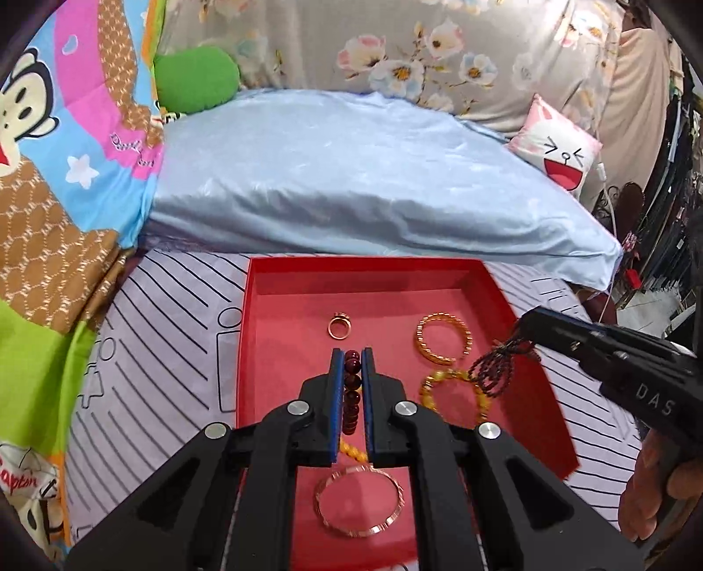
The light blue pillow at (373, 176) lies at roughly 0.401 m from the camera.
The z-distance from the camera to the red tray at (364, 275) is 0.260 m.
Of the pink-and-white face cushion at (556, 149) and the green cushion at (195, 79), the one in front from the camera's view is the green cushion.
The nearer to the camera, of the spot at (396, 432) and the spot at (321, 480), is the spot at (396, 432).
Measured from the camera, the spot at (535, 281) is 0.348 m away.
